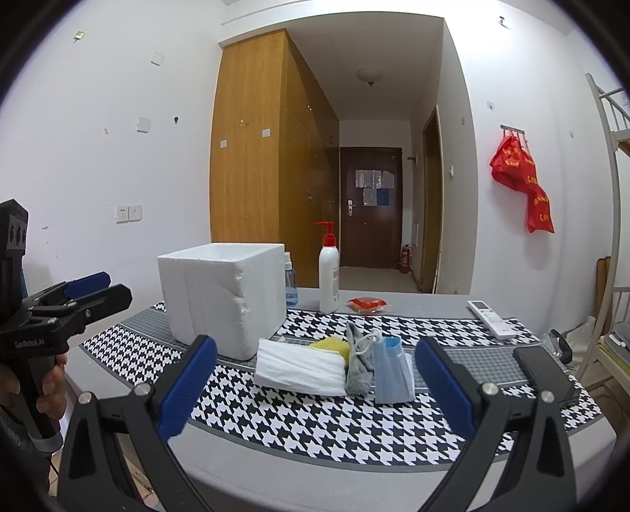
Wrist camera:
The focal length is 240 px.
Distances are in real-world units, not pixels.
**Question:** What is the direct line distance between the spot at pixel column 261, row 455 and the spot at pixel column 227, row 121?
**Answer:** 6.4 feet

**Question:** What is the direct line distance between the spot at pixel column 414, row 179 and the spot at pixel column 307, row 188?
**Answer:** 6.6 feet

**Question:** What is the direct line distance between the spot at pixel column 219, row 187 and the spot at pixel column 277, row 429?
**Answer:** 5.8 feet

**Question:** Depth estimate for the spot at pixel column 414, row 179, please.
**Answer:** 10.7 feet

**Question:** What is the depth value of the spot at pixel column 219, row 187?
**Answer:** 5.4 feet

